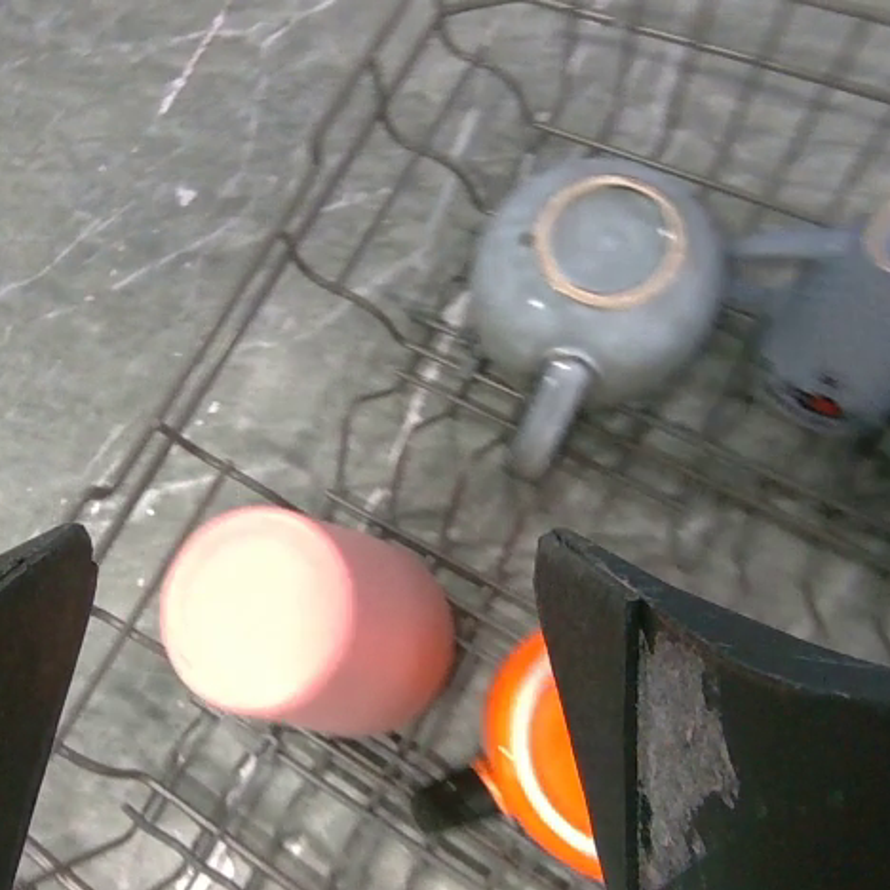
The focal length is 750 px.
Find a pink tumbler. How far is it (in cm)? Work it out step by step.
Pixel: (303, 622)
Edges: (282, 723), (332, 525)
Span in the image = √((332 - 282)² + (723 - 525)²) = 204 px
Physical span ≈ 6.0 cm
Distance = focal length · physical span / span in the image = 750 · 6.0 / 204 = 22.1 cm
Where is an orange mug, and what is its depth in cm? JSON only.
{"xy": [523, 778], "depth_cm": 23.3}
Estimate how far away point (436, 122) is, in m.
0.414
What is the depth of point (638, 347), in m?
0.272
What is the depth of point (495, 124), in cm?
40.9
